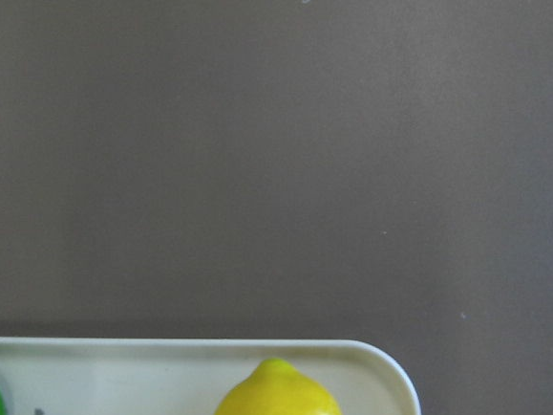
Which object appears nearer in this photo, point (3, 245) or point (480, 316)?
point (480, 316)

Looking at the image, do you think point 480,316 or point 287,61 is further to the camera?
point 287,61

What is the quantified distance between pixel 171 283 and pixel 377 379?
0.118m

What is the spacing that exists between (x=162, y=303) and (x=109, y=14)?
0.181 meters

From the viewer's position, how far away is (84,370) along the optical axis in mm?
232

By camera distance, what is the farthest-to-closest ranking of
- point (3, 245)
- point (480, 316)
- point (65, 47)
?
point (65, 47), point (3, 245), point (480, 316)

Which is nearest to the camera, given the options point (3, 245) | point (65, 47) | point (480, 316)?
point (480, 316)

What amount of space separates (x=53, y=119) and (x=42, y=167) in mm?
30

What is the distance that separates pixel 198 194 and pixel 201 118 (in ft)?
0.149

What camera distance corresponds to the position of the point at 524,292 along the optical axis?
22.7 centimetres

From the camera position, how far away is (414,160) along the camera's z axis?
9.60 inches

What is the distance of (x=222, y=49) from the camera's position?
0.265 meters

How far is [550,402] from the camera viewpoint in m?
0.216

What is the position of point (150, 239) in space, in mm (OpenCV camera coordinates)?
(-70, 18, 246)

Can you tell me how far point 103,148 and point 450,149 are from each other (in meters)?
0.197

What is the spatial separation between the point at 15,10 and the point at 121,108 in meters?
0.102

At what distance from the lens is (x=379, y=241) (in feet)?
0.776

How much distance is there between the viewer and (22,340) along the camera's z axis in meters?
0.230

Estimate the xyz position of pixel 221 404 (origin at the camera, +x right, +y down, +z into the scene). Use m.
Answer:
(-0.025, 0.087, 0.195)

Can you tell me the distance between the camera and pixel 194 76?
262 millimetres

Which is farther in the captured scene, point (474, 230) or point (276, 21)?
point (276, 21)

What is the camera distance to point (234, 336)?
0.232 meters

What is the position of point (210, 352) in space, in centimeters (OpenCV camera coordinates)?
(-3.4, 7.5, 22.8)
